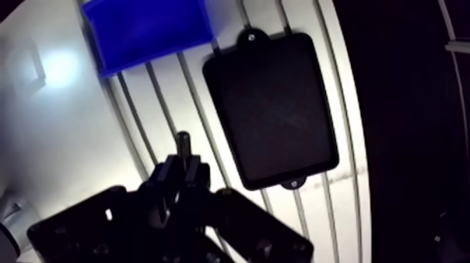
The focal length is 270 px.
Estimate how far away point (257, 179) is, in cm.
40.2
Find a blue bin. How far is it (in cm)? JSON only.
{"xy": [147, 29], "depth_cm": 33.9}
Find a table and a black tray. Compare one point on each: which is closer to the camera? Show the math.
Table: at (55, 140), depth ≈ 40.5 cm
Black tray: at (269, 105), depth ≈ 36.2 cm
Depths: 36.2 < 40.5
Answer: black tray
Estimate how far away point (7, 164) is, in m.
0.44
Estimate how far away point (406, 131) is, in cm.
128.0
